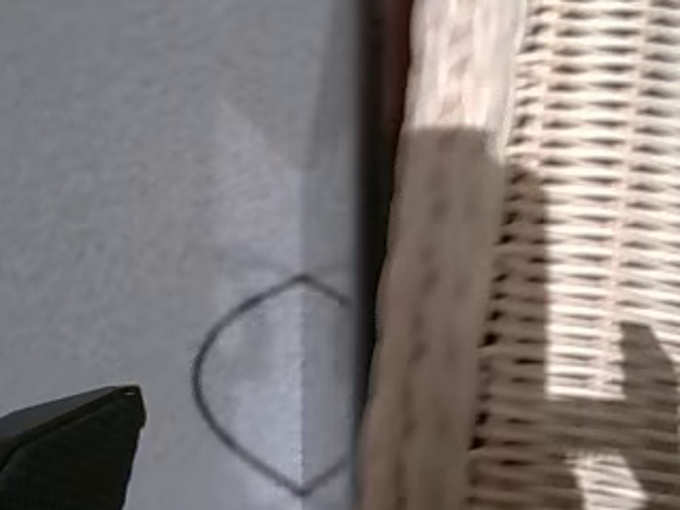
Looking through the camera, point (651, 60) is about 0.21 metres away.
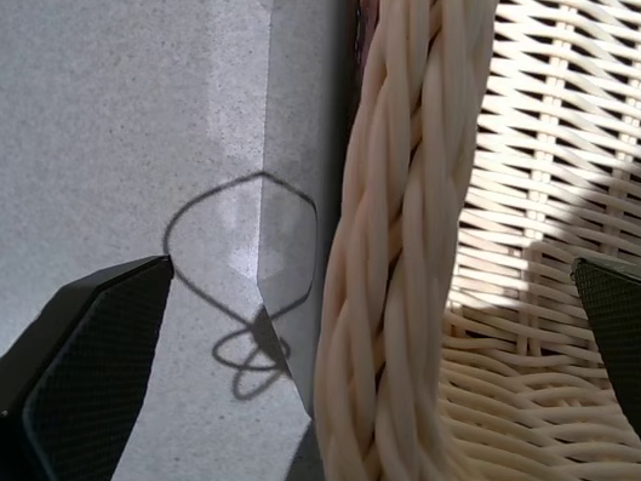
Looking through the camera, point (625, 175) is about 0.13 metres away.
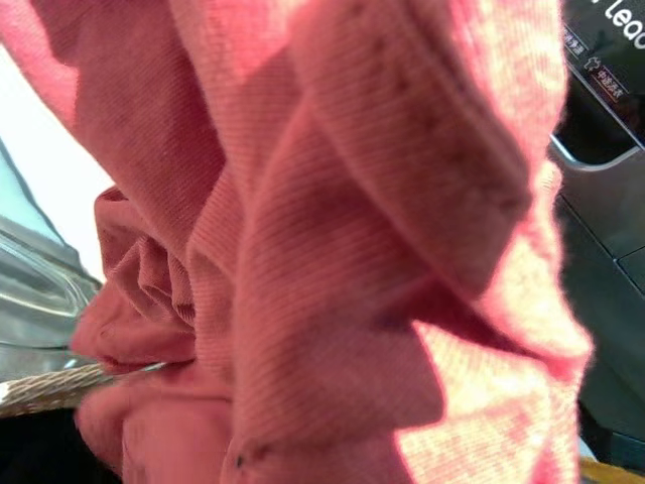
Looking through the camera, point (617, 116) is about 0.18 metres away.
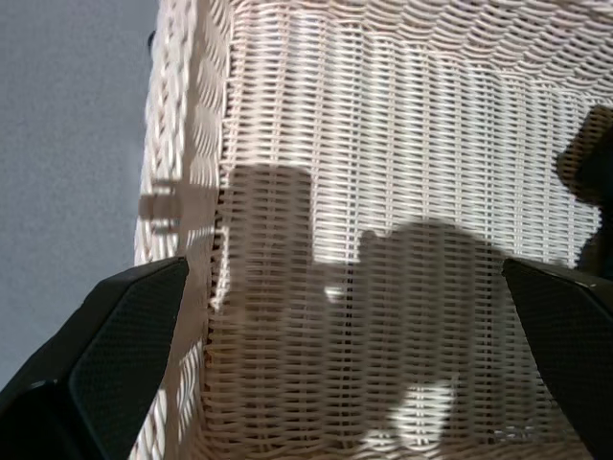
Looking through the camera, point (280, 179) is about 0.22 metres away.
